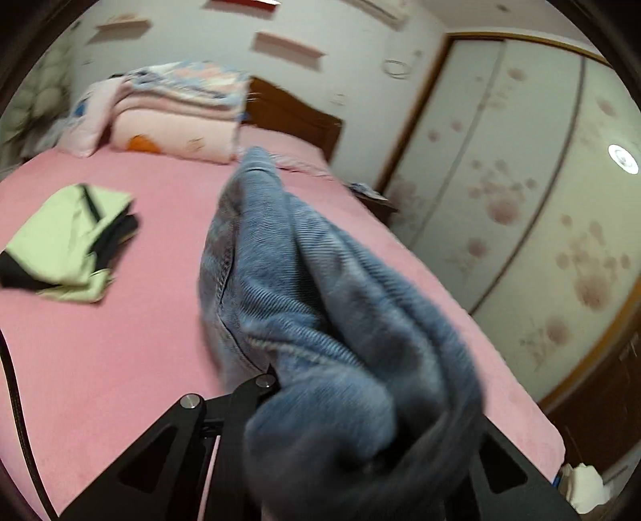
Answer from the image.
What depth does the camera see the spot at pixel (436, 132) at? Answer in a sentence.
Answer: The spot at pixel (436, 132) is at a depth of 1.63 m.
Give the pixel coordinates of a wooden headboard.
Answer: (296, 112)
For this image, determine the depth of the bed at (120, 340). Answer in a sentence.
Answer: Measured from the camera, the bed at (120, 340) is 0.22 m away.
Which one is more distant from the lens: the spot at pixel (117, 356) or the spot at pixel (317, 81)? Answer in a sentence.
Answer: Comparing the spot at pixel (117, 356) with the spot at pixel (317, 81), the object at greater depth is the spot at pixel (317, 81).
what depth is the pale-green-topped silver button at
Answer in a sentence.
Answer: The camera can't see the pale-green-topped silver button from here.
